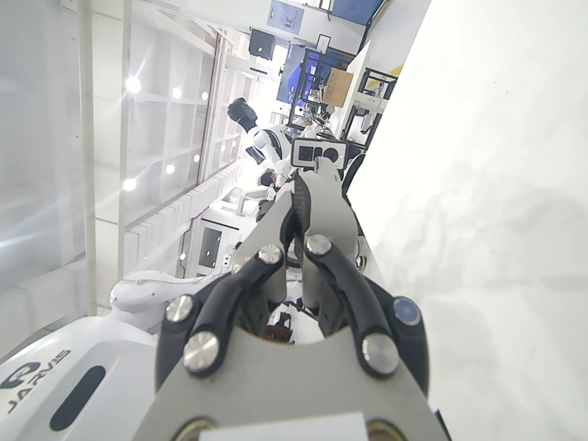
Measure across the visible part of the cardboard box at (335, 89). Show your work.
True span ≈ 22.8 cm
Edge pixels: (331, 104), (342, 70)
Span in pixels = √((342 − 331)² + (104 − 70)²) = 36 px
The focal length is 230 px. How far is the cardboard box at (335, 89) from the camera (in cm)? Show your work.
Distance from the camera = focal length × true span ÷ span in pixels = 230 × 22.8 ÷ 36 = 145.7 cm
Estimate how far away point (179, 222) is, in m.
4.88
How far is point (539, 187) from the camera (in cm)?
17.5
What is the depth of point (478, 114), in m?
0.26
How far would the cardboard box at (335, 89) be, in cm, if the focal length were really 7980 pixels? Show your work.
Distance from the camera = focal length × true span ÷ span in pixels = 7980 × 22.8 ÷ 36 = 5054.0 cm
